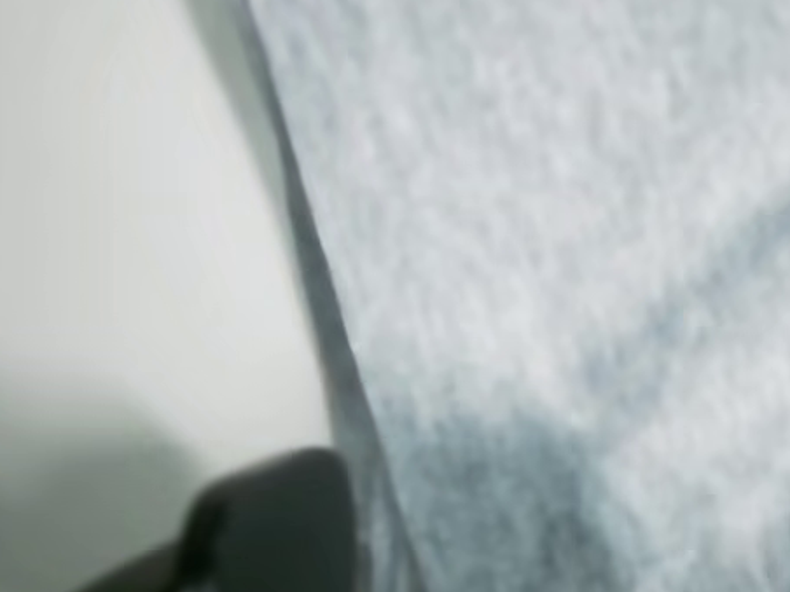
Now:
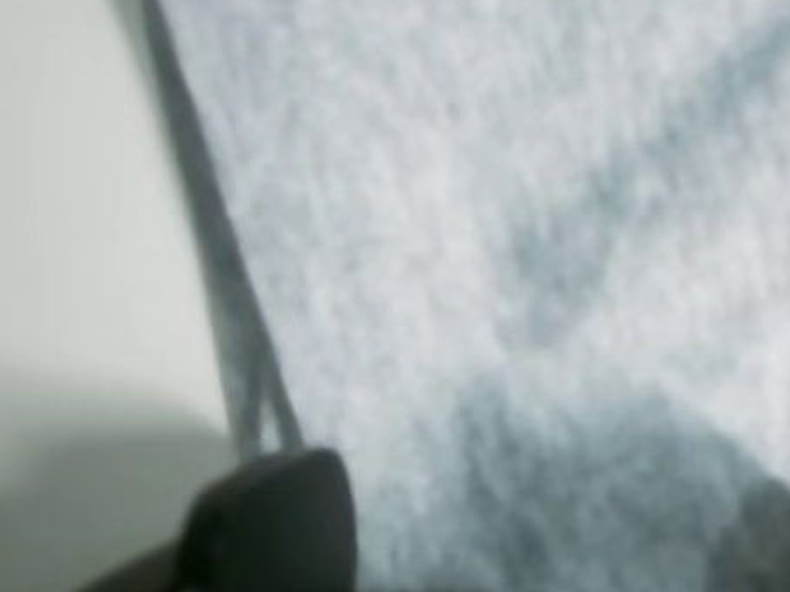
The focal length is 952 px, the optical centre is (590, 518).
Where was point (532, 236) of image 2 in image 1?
[599, 360]
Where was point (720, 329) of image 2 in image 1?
[760, 436]
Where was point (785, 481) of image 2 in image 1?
out of view
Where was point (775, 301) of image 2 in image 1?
out of view
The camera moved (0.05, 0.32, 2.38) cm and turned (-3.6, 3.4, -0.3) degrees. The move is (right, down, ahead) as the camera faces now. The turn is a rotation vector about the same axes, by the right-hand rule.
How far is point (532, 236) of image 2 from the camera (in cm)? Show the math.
Same point in image 1: (599, 360)
Lens distortion: small
With the camera's turn undone = (599, 360) rotated by (3.6, -3.4, 0.3) degrees = (543, 297)
Disparity in y = 297 - 236 = 61 px
Pixels from centre = 297 - 518 = -221 px
Depth = (focal length * move down - pixels from centre * move ahead) / disparity = (952 * 0.32 - (-221) * 2.38) / 61 = (304.64 - (-525.98)) / 61 = 830.62 / 61 = 13.6 cm
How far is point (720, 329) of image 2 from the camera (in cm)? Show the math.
Same point in image 1: (760, 436)
Lens distortion: small
With the camera's turn undone = (760, 436) rotated by (3.6, -3.4, 0.3) degrees = (704, 377)
Disparity in y = 377 - 329 = 48 px
Pixels from centre = 377 - 518 = -141 px
Depth = (focal length * move down - pixels from centre * move ahead) / disparity = (952 * 0.32 - (-141) * 2.38) / 48 = (304.64 - (-335.58)) / 48 = 640.22 / 48 = 13.3 cm
